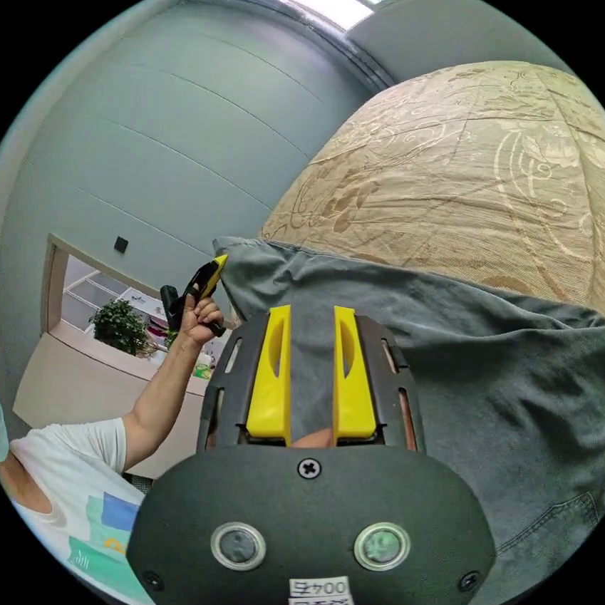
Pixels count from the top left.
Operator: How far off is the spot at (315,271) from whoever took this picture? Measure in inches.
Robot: 15 in from the camera.
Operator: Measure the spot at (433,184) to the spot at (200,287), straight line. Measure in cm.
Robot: ~49 cm
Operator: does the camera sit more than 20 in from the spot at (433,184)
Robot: no
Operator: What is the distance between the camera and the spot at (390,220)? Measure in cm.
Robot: I'd say 32 cm.
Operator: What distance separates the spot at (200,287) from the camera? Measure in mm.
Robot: The depth is 385 mm.
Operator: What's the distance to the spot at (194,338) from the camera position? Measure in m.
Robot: Its depth is about 0.37 m.
